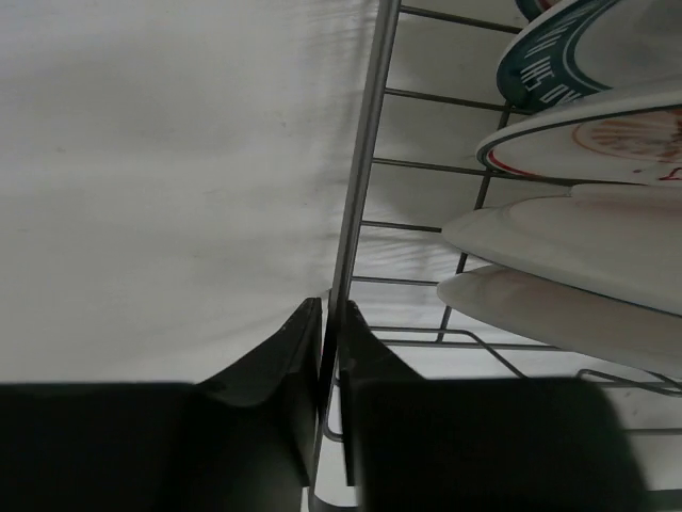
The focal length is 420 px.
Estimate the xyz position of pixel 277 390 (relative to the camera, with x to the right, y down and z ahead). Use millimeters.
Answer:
(-11, 21, 68)

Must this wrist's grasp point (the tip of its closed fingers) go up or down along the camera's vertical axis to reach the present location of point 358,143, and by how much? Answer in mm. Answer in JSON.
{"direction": "up", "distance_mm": 73}

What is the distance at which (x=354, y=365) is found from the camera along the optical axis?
84 mm

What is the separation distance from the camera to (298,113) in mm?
193

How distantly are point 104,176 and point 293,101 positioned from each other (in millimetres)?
95

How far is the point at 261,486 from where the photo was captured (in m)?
0.060

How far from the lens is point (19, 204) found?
0.635 feet

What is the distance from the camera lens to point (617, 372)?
1.011 ft

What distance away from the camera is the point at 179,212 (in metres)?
0.207

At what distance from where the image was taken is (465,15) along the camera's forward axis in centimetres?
18.1

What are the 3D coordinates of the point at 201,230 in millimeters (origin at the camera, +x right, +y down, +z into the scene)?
(-73, -16, 213)

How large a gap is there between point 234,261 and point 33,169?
0.327ft

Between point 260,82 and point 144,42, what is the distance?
0.161ft

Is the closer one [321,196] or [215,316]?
[321,196]

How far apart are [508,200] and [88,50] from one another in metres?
0.210

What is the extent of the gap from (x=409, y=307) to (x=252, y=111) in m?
0.142

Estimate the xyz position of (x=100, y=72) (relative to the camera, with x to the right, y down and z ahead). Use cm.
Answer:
(-10.2, -8.0, 17.4)

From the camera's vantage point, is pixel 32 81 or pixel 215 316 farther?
pixel 215 316

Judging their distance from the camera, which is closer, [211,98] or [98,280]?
[211,98]

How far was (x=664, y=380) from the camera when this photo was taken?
0.311 metres

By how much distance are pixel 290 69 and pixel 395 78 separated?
48mm

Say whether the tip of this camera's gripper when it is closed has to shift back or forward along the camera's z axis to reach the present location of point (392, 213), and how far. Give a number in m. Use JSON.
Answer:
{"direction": "forward", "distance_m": 0.073}

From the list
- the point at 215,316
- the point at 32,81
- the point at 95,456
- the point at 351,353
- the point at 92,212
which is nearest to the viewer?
the point at 95,456

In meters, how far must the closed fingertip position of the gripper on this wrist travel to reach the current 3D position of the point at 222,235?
0.092

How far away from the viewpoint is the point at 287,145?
0.199 meters

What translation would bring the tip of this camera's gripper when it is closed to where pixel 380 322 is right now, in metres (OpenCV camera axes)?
(0.028, 0.021, 0.106)

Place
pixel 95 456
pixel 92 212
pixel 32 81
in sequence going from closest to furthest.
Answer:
1. pixel 95 456
2. pixel 32 81
3. pixel 92 212
